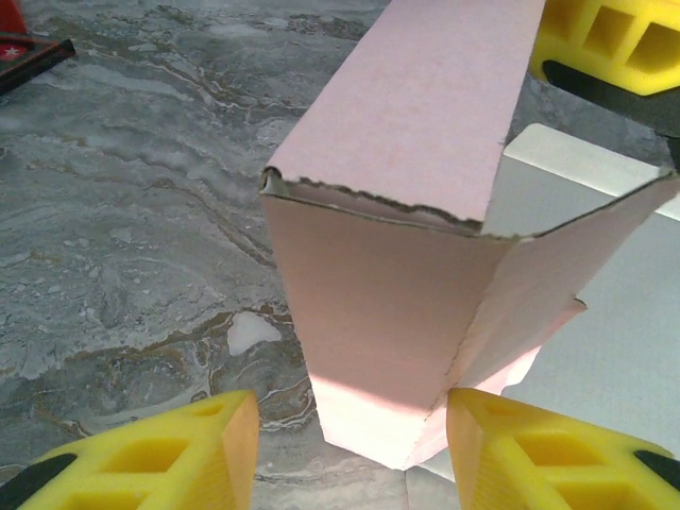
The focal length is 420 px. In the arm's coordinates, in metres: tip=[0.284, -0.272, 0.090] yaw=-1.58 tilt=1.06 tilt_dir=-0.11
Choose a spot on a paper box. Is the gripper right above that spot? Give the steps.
Paper box: at (414, 307)
Where the gripper would land: (351, 412)
Offset right in the picture ≈ 0.002 m
Offset up in the picture ≈ 0.004 m
Picture right, in the arm's axes = (cos(yaw), sin(yaw)) = (cos(-1.58), sin(-1.58)) = (-0.009, -1.000)
Picture up, in the arm's axes = (-sin(yaw), cos(yaw)) = (1.000, -0.009)
Move = offset right * picture right + offset up * picture up = 0.002 * (-0.009, -1.000) + 0.004 * (1.000, -0.009) = (0.004, -0.002) m
New position = tip + move = (0.284, -0.272) + (0.004, -0.002) = (0.288, -0.274) m
Distance to move = sqrt(0.004^2 + (-0.002)^2) = 0.004 m
Lined up (within 0.02 m)? 0.004 < 0.02, so yes
